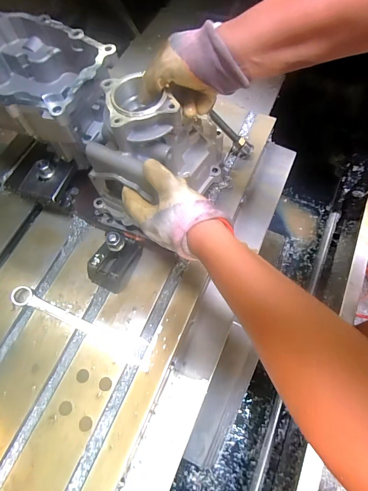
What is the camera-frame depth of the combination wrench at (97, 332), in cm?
51.5
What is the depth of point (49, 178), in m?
0.525
